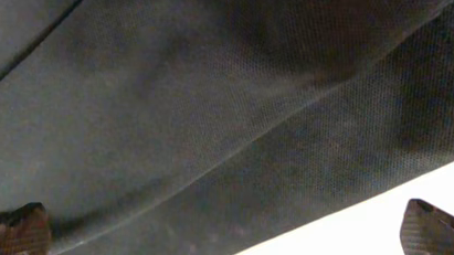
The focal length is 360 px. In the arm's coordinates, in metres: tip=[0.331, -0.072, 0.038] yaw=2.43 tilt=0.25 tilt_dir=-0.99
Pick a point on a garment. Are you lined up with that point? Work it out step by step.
Garment: pixel (185, 70)
Spot straight below the gripper: (254, 144)
Gap right in the picture ≈ -0.027 m
Gap up in the picture ≈ 0.028 m
Picture right, in the arm's axes = (cos(yaw), sin(yaw)) = (cos(2.43), sin(2.43)) = (-0.757, 0.653)
Picture up, in the arm's axes = (-sin(yaw), cos(yaw)) = (-0.653, -0.757)
Move = gap right × picture right + gap up × picture up = -0.027 × (-0.757, 0.653) + 0.028 × (-0.653, -0.757) = (0.002, -0.039) m
Target = tip + move = (0.331, -0.072) + (0.002, -0.039) = (0.333, -0.111) m
Length of the move = √(0.002² + (-0.039)²) = 0.039 m
Lined up (within 0.02 m)? 0.039 ≥ 0.02, so no
